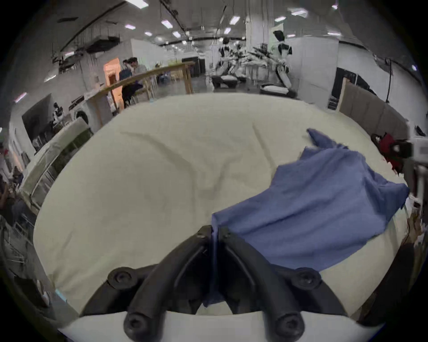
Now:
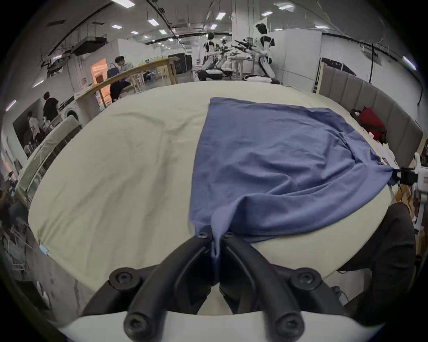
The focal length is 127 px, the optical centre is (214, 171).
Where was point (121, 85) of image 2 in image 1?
[133, 87]
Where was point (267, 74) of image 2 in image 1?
[283, 84]
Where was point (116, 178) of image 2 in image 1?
[140, 251]
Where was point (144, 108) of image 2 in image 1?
[160, 127]
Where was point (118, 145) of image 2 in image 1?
[132, 191]
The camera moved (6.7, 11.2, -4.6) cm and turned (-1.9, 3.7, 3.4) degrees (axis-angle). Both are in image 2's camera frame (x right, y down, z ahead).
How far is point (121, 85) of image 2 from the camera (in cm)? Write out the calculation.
In image 1: (133, 87)
Lens distortion: too large to triangulate
Depth: about 174.6 cm
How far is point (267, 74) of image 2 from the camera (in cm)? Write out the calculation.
In image 1: (283, 84)
Lens distortion: too large to triangulate
Depth: about 188.7 cm
